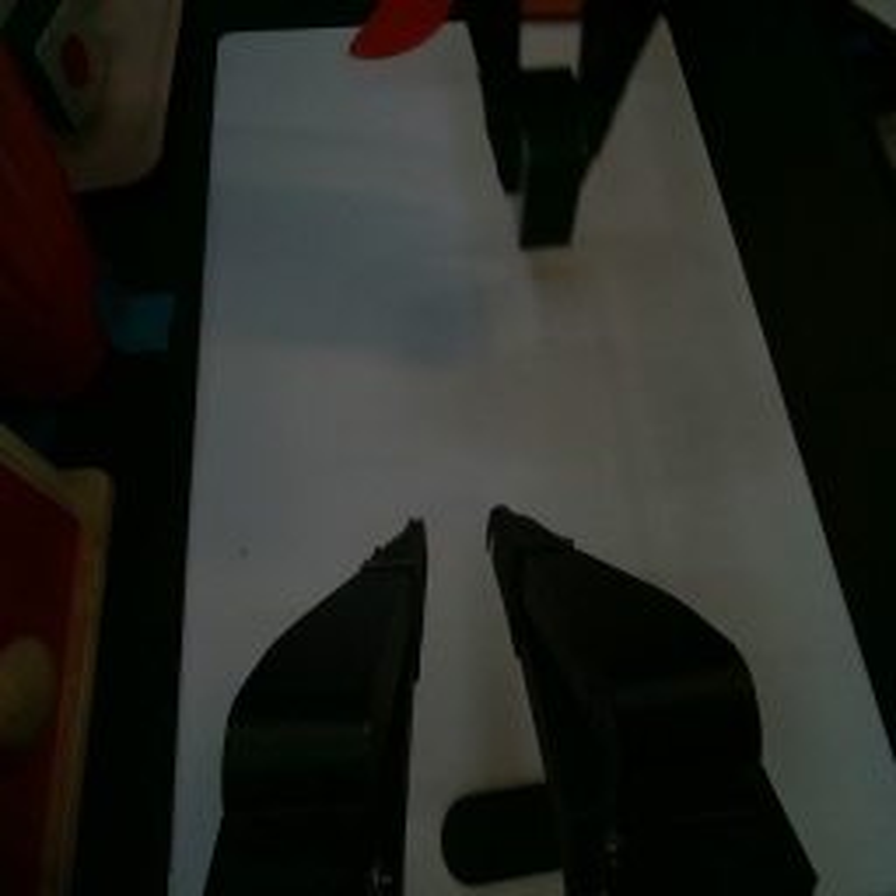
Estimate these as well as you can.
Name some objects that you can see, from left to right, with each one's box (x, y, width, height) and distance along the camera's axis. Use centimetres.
red plastic object: [0, 46, 105, 353], 19.8 cm
wooden tray: [0, 427, 112, 469], 17.2 cm
blue object: [94, 273, 81, 81], 23.2 cm

